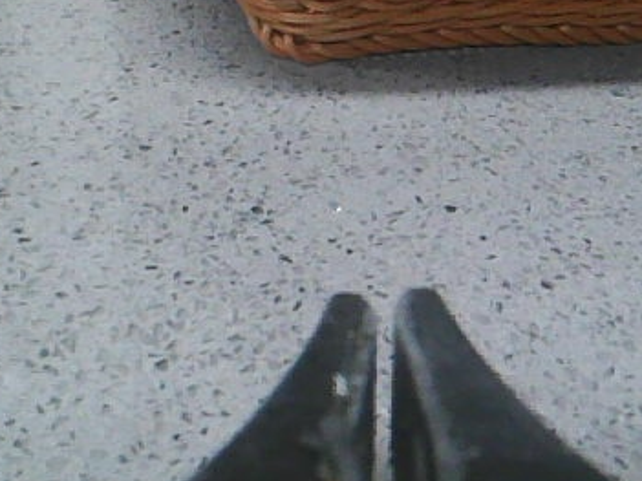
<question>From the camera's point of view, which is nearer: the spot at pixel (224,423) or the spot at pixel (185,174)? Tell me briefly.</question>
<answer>The spot at pixel (224,423) is closer to the camera.</answer>
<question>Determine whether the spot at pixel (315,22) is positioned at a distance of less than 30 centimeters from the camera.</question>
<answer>Yes</answer>
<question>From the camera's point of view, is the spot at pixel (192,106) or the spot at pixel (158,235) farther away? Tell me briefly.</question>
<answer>I'd go with the spot at pixel (192,106).</answer>
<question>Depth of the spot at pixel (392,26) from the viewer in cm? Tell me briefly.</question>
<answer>Close to 24.1 centimeters.</answer>
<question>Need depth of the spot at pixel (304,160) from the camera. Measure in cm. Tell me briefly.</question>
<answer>21.6 centimeters.</answer>
